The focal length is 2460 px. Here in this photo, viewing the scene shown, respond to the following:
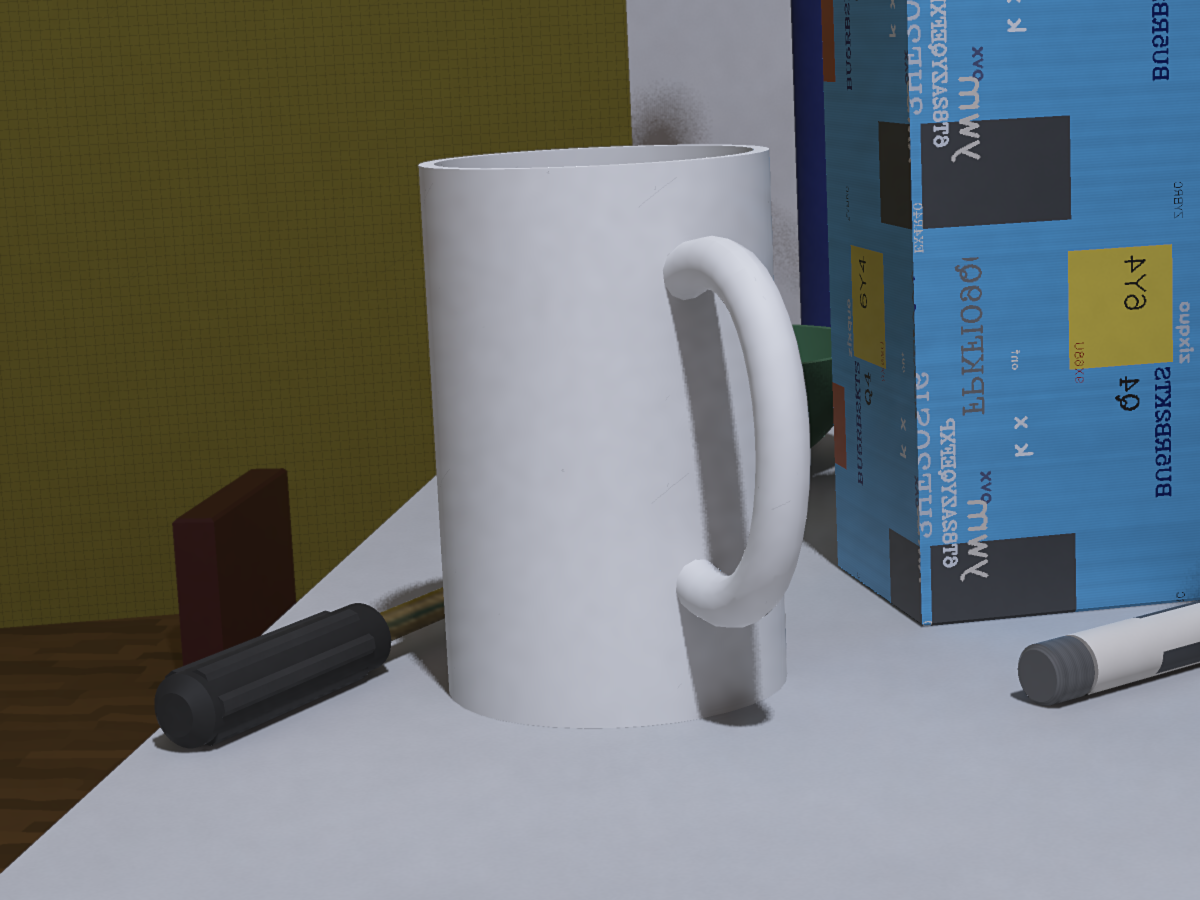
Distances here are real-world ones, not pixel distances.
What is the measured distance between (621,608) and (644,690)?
0.055 feet

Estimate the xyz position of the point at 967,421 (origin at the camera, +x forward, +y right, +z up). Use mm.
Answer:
(534, 80, 6)

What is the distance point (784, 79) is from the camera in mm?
1304

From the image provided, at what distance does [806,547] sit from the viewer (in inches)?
24.66

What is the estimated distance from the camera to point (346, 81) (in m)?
3.27

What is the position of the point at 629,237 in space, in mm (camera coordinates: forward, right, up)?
(459, 5, 40)

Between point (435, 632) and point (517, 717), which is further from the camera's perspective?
point (435, 632)

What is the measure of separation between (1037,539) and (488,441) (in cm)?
13.8

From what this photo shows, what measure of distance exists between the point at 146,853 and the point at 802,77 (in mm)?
515

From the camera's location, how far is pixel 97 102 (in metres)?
3.23

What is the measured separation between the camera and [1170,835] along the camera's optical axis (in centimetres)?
39.9

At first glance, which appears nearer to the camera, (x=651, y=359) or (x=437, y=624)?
(x=651, y=359)

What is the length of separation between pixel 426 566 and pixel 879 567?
123mm

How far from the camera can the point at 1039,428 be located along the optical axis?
538 mm

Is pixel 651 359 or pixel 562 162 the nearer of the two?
pixel 651 359

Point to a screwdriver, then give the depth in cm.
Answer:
[283,669], 48.7 cm

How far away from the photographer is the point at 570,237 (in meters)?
0.46

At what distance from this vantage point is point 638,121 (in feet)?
4.33
